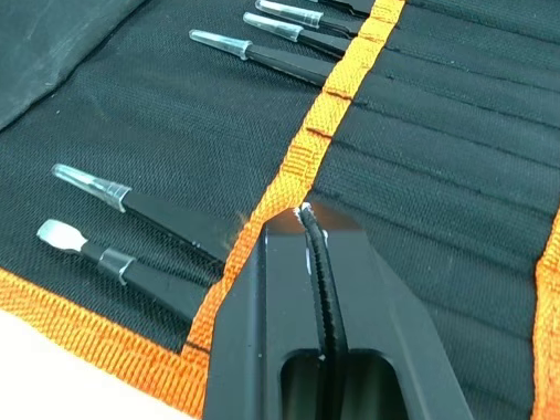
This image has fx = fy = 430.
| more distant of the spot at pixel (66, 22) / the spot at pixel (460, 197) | the spot at pixel (66, 22) |
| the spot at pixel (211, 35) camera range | 15 cm |
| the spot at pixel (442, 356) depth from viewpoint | 6 cm |
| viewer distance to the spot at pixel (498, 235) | 11 cm |
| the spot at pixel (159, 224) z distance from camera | 11 cm |
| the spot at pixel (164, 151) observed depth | 12 cm |
